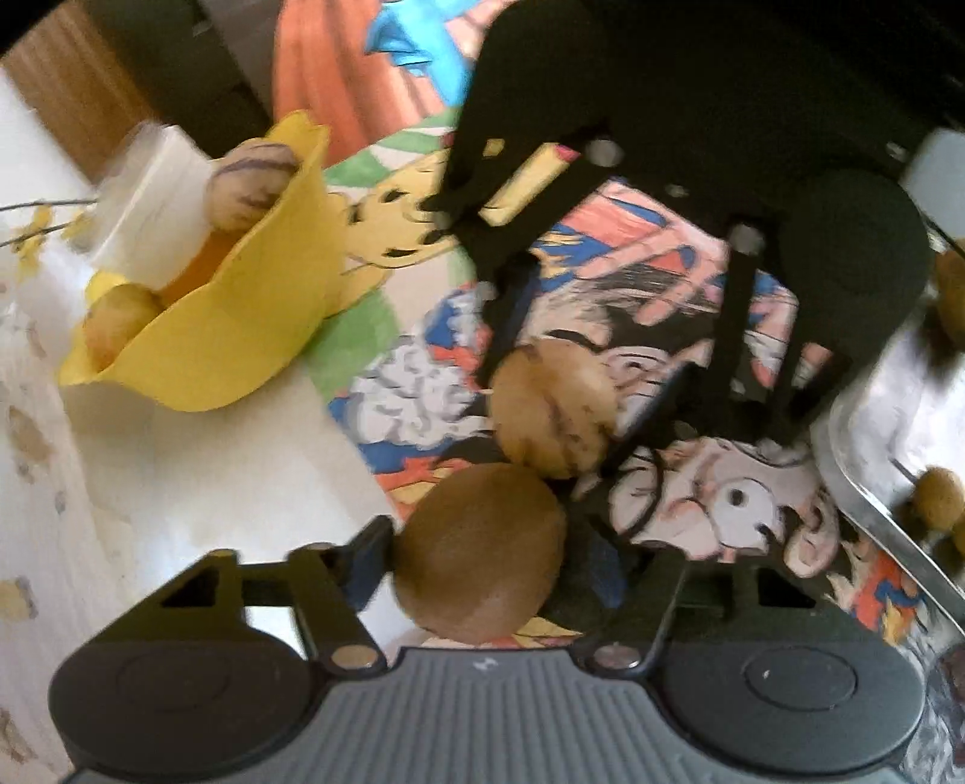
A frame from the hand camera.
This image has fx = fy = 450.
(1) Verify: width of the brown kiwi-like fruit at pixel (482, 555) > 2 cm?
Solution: Yes.
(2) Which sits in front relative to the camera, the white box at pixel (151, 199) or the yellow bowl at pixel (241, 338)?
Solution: white box
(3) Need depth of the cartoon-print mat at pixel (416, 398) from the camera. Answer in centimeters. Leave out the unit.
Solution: 21.1
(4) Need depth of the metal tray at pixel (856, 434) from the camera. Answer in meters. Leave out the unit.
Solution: 0.141
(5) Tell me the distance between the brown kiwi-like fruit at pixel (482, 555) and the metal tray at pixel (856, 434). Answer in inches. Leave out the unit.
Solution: 6.4
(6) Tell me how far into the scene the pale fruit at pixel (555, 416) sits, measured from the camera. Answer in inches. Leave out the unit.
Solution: 5.6
